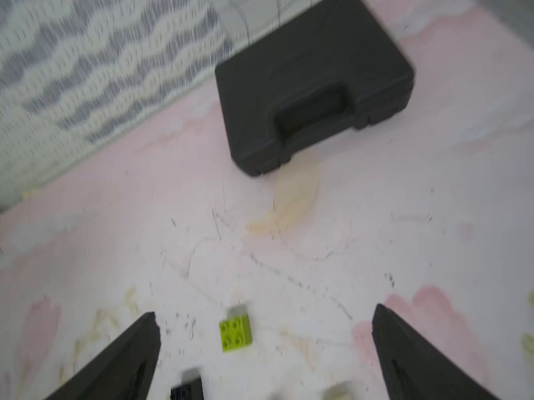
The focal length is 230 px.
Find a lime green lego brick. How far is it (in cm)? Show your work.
Position in the image: (235, 328)
Opposite edges: (221, 337), (250, 329)
Apparent size = sqrt((250 - 221)^2 + (337 - 329)^2) = 30 px
Actual size ≈ 3.7 cm
Depth = focal length * actual size / apparent size = 230 * 3.7 / 30 = 28.4 cm
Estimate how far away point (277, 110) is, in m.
0.290
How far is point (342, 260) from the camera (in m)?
0.268
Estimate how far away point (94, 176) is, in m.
0.515
